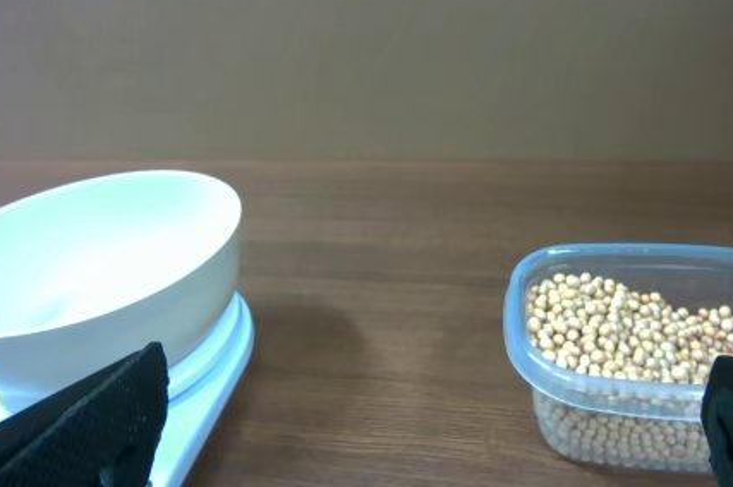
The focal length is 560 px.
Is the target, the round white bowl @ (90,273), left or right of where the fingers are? Left for the round white bowl.
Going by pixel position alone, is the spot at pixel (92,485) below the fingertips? Yes.
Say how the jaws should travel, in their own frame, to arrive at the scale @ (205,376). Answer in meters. Move the gripper 0.132 metres to the left, 0.161 metres down and 0.165 metres forward.
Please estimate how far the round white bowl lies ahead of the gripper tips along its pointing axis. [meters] I'd say 0.235 metres.
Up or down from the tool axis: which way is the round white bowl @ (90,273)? You'd move down.
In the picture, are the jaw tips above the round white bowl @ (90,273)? No.
